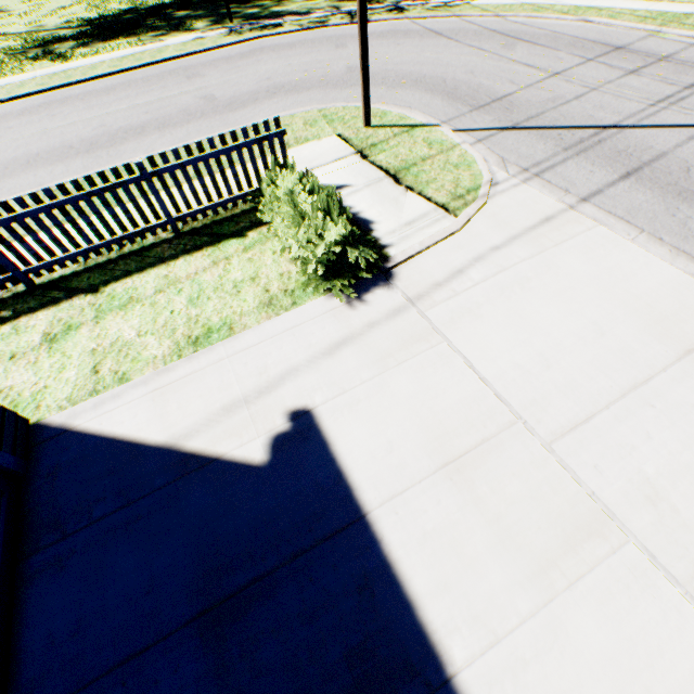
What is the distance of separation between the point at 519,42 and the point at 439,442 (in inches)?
540

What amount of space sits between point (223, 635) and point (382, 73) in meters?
13.3

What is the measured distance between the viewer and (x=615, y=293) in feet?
14.7

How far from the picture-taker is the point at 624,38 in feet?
34.0

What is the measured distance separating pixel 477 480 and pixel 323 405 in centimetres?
176

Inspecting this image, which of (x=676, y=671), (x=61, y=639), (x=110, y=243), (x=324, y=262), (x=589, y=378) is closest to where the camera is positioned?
(x=676, y=671)

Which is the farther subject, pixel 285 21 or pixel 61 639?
pixel 285 21

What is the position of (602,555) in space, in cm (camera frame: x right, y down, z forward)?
(212, 174, 288)

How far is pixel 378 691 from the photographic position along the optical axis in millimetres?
2531

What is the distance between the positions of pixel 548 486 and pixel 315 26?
18902 millimetres

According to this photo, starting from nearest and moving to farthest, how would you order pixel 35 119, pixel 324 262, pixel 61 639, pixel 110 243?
1. pixel 61 639
2. pixel 324 262
3. pixel 110 243
4. pixel 35 119

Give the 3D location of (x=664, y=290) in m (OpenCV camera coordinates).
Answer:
(4.07, -0.73, 4.45)

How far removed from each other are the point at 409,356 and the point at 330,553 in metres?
2.28

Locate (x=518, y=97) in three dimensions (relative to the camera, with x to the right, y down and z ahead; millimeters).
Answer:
(4233, -6156, 8547)

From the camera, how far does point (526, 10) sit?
42.3ft

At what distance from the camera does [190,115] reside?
9977mm

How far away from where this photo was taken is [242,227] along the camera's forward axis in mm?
6312

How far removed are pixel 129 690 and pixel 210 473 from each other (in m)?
1.65

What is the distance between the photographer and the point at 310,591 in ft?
9.61

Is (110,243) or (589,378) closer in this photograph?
(589,378)

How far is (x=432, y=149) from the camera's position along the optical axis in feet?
23.5

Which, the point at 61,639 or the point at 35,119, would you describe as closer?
the point at 61,639

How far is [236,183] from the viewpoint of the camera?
6.32m
